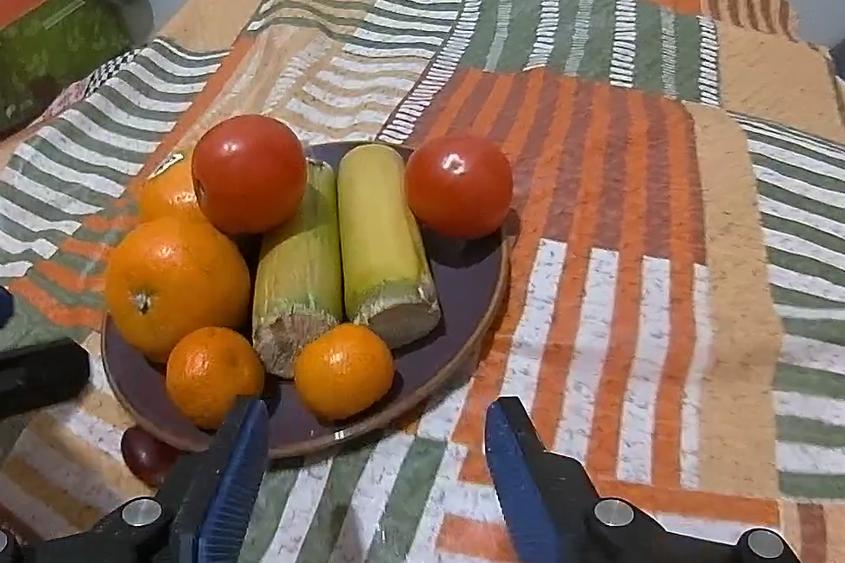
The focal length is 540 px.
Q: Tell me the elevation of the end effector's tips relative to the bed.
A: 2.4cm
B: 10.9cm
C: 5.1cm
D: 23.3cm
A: C
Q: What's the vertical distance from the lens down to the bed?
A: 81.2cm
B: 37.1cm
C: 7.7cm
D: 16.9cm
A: D
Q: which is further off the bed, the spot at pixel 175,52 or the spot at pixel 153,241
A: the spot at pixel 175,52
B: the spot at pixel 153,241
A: B
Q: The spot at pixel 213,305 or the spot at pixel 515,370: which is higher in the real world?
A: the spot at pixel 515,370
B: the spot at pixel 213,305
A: B
